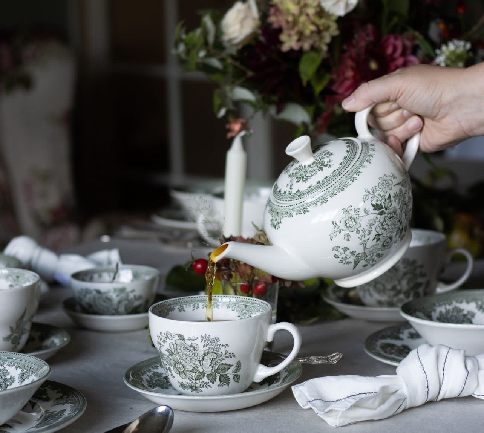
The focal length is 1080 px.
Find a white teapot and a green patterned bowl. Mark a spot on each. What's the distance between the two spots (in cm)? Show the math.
White teapot: at (335, 211), depth ≈ 98.4 cm
Green patterned bowl: at (115, 289), depth ≈ 120.5 cm
Gap in the image plane ≈ 24.3 cm
Depth gap = 120.5 − 98.4 = 22.1 cm
Straight-line distance = √(gap in the image plane² + depth gap²) = √(24.3² + 22.1²) = 32.8 cm
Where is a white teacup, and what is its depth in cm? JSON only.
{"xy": [215, 343], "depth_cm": 95.4}
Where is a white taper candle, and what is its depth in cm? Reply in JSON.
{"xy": [234, 187], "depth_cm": 126.4}
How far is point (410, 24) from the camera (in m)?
1.390
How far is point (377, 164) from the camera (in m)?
1.005
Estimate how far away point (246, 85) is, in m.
1.394
